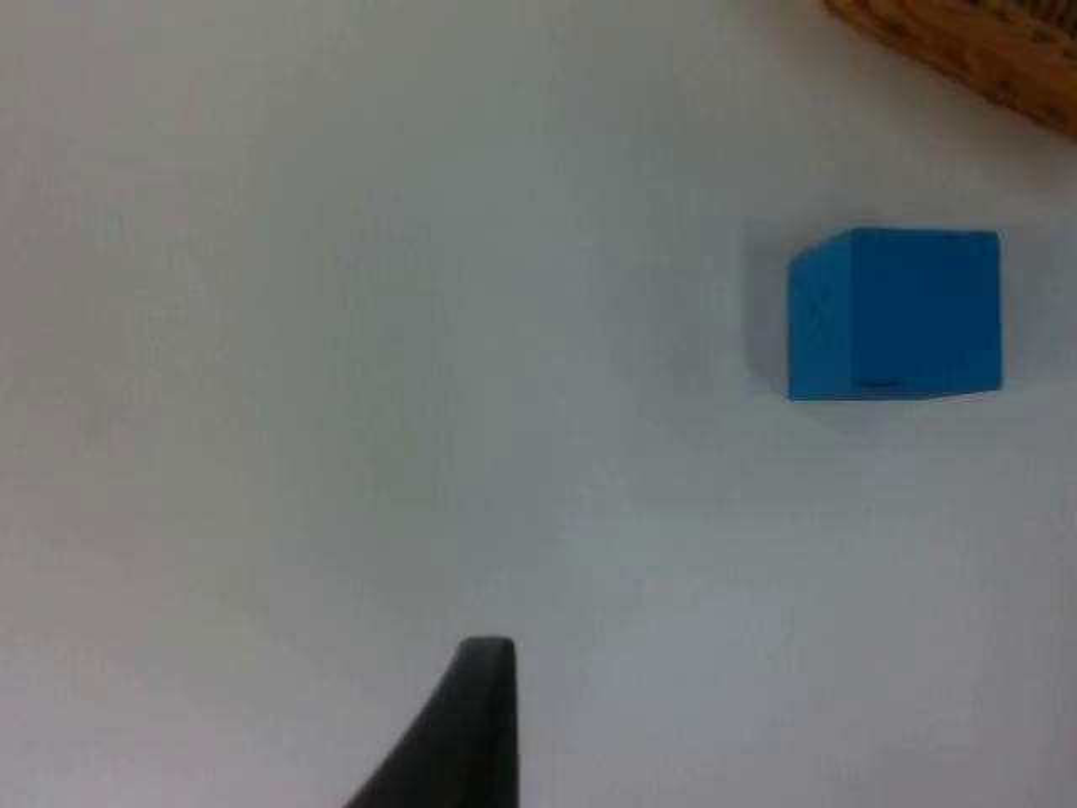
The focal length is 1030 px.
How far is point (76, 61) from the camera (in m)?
0.326
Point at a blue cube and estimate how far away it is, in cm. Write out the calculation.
Pixel: (896, 310)
Edge pixels: (790, 314), (1000, 314)
Apparent span = 1000 - 790 = 210 px
Physical span ~ 6.5 cm
Depth = focal length * physical span / apparent span = 1030 * 6.5 / 210 = 31.9 cm
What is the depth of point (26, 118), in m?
0.323
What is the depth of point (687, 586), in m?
0.346
